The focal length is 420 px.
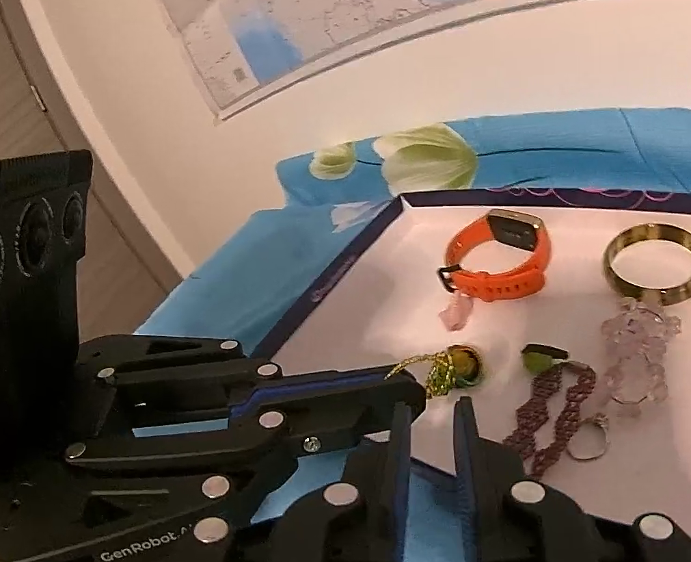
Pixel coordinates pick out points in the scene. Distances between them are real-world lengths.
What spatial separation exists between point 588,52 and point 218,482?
0.341 meters

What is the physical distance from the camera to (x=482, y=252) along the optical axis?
26.7cm

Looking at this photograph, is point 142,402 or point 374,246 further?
point 374,246

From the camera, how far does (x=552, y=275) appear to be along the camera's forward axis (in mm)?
219

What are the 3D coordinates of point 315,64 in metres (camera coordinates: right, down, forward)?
(-0.044, -0.248, 0.438)

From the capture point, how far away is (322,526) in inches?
2.81

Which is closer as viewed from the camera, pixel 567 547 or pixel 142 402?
pixel 567 547

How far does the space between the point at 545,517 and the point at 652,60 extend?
310 millimetres

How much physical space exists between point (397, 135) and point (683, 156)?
0.280 m

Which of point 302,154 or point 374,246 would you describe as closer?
point 374,246

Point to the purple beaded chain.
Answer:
[551,409]

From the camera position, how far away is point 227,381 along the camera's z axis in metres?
0.139

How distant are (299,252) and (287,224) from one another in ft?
0.276

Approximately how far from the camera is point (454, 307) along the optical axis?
236 mm

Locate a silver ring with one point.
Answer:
[588, 442]

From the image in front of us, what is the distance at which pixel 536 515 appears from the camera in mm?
64

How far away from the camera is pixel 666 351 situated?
0.146 metres

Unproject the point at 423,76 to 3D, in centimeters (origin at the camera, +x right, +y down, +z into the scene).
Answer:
(6.6, -19.6, 36.2)

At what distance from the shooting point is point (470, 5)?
11.05 inches
